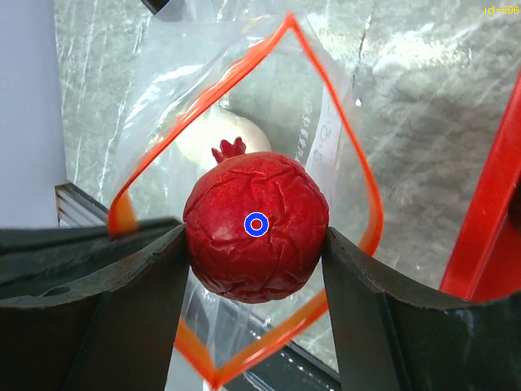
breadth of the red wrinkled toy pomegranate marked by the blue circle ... 5.8 cm.
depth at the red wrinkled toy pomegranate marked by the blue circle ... 11.6 cm.
